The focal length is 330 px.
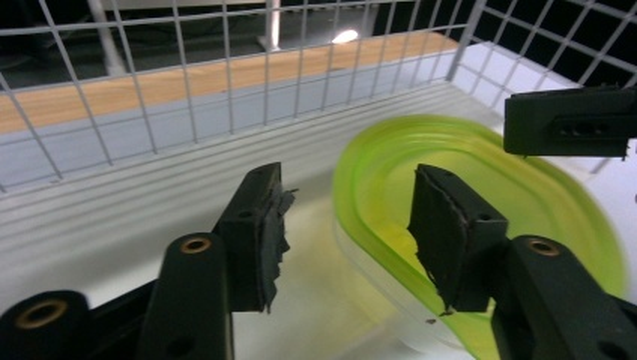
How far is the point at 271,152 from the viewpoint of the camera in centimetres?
22.3

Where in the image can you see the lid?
[519,195]

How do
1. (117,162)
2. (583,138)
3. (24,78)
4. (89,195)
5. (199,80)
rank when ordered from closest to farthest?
1. (583,138)
2. (89,195)
3. (117,162)
4. (199,80)
5. (24,78)

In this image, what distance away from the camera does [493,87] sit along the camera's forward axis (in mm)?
346

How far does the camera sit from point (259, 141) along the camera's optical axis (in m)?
0.23

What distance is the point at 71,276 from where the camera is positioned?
145 mm

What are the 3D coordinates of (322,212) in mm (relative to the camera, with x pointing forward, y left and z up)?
(191, -2, -19)

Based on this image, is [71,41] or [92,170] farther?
[71,41]

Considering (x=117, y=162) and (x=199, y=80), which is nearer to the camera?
(x=117, y=162)

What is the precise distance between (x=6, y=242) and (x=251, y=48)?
1684 mm

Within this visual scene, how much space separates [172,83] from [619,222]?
0.40 meters

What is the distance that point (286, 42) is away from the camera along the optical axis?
1.53m

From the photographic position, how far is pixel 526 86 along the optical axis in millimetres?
371

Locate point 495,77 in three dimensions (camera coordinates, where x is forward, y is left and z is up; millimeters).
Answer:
(378, -205, 120)

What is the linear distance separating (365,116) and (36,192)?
0.724 feet

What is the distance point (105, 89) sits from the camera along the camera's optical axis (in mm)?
298

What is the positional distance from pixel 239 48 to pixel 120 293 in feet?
5.55

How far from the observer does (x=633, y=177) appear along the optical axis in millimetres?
279
